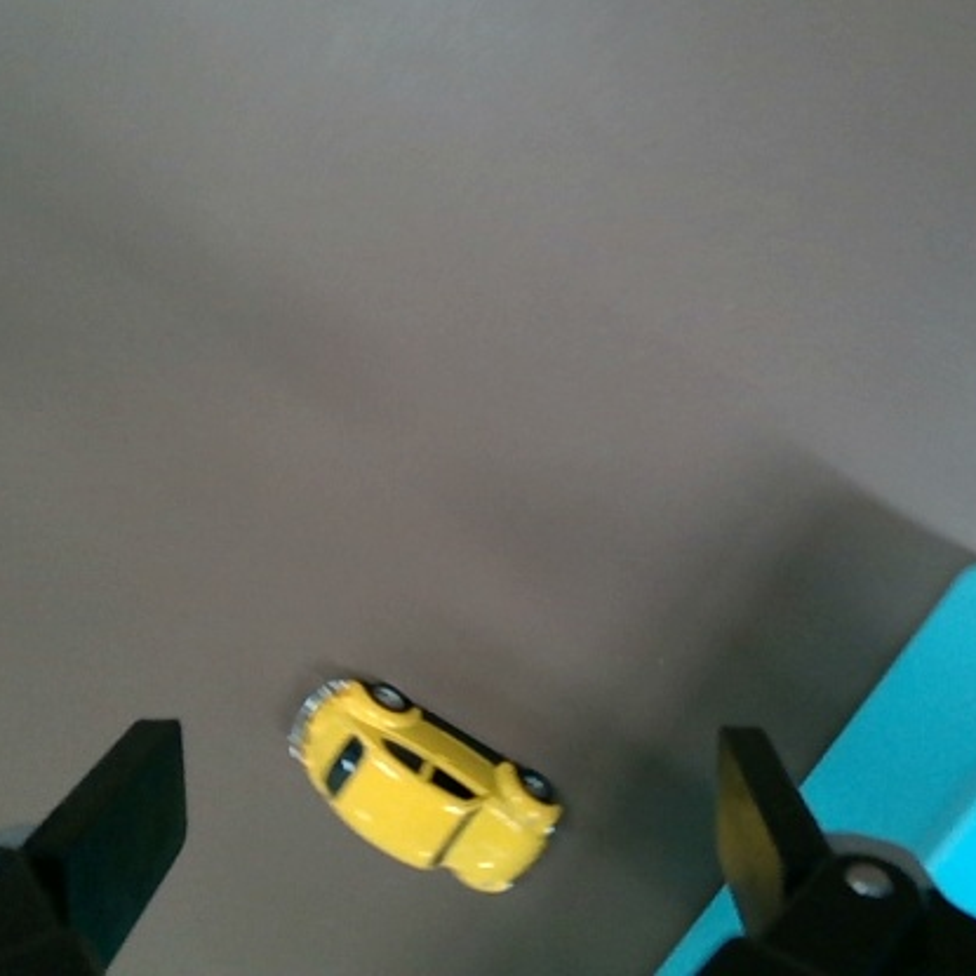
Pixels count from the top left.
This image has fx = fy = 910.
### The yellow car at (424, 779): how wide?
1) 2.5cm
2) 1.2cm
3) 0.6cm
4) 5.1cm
4)

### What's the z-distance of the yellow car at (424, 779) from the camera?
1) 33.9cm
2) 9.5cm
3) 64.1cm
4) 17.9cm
1)

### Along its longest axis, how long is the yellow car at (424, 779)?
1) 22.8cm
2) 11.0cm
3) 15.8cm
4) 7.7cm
2)

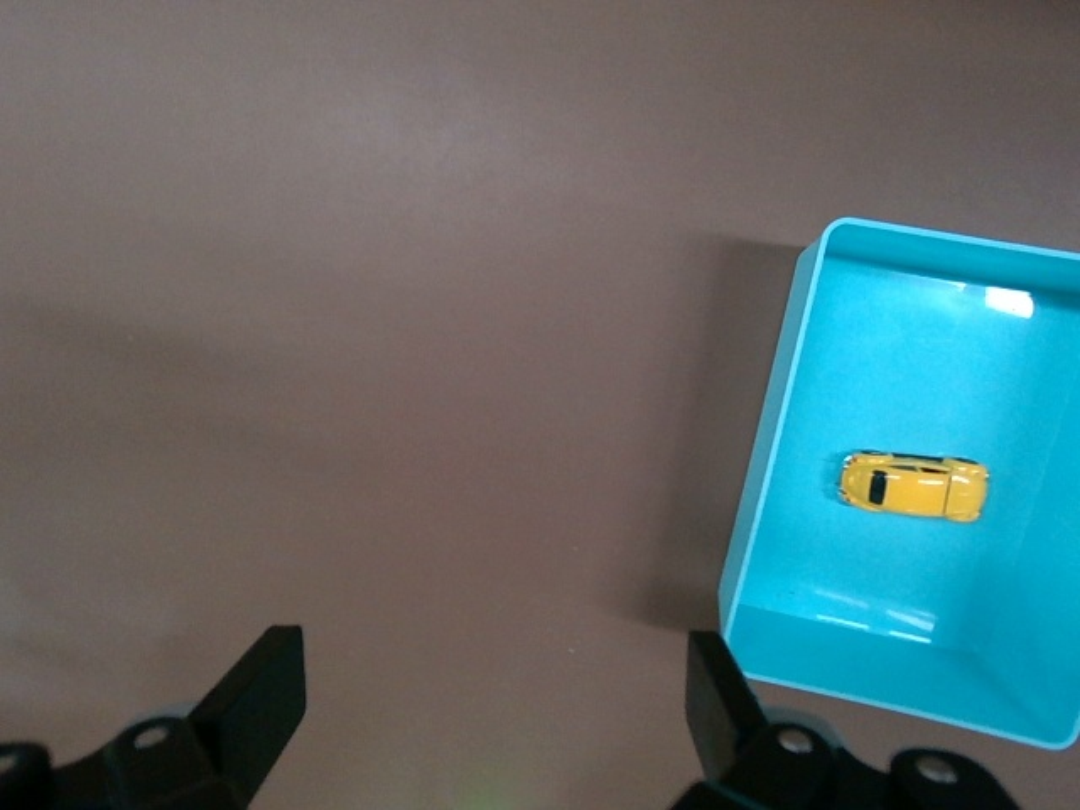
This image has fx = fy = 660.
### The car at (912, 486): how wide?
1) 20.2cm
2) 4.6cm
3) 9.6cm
2)

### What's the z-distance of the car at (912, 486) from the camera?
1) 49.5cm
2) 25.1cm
1)

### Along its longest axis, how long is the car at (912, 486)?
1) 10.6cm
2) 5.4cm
1)

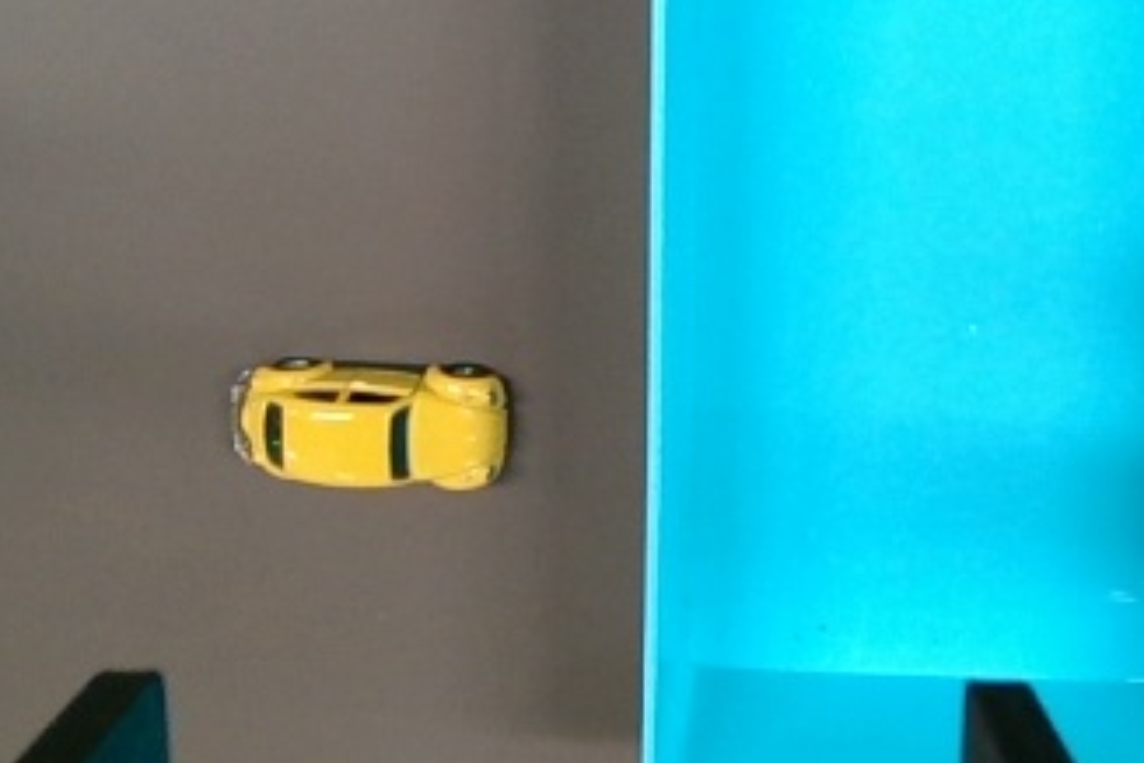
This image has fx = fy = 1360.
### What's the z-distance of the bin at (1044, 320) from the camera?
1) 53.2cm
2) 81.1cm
1)

